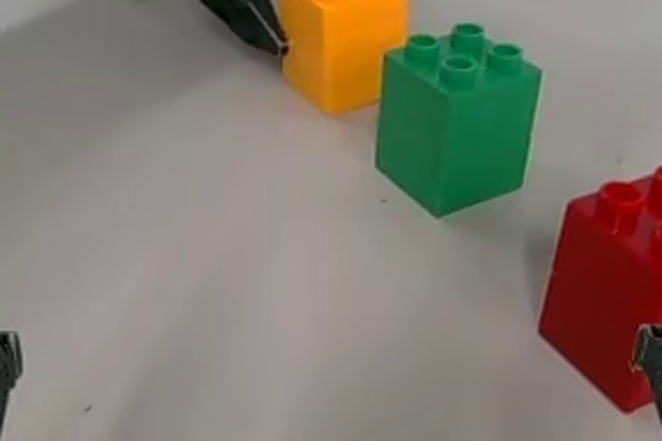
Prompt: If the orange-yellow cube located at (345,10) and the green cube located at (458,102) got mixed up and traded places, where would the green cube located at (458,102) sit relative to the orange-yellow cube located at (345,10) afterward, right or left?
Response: left

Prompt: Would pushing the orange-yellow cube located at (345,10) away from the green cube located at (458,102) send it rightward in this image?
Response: no

